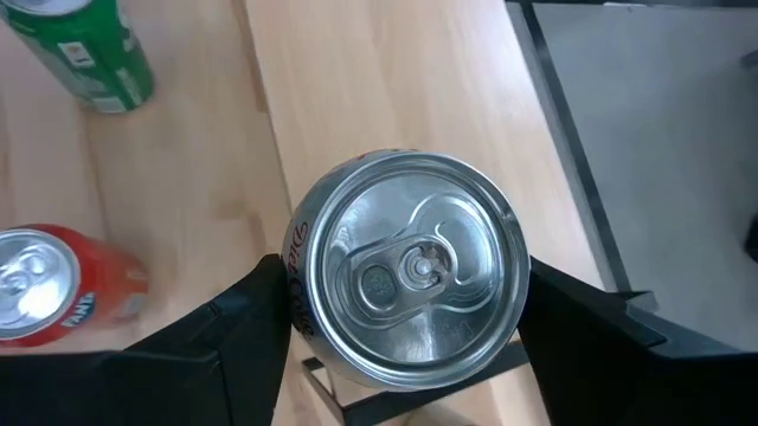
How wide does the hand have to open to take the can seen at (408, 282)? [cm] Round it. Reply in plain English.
In reality, the can seen at (408, 282) is 6 centimeters wide.

